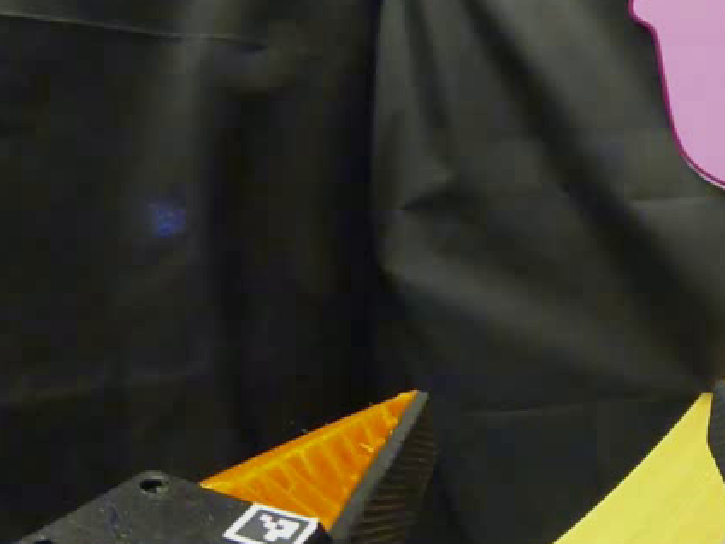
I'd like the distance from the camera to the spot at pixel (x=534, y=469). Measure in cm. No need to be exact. Roughly 76 centimetres.
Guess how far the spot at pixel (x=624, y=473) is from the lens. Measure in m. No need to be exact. 0.69 metres from the camera.
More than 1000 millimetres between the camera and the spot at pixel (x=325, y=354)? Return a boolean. false
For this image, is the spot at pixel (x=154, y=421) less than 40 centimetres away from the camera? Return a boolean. false
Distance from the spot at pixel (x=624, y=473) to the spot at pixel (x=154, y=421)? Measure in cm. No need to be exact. ~61 centimetres
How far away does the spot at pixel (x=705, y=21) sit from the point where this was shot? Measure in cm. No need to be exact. 46 centimetres or so.
